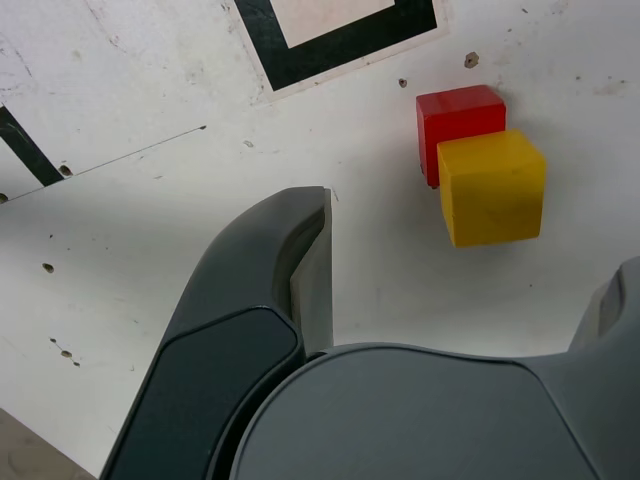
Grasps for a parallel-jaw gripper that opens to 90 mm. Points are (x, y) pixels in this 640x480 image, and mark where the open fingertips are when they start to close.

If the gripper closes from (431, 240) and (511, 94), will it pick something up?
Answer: Yes

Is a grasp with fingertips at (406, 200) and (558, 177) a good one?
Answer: Yes

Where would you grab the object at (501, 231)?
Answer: [[416, 176], [545, 154]]

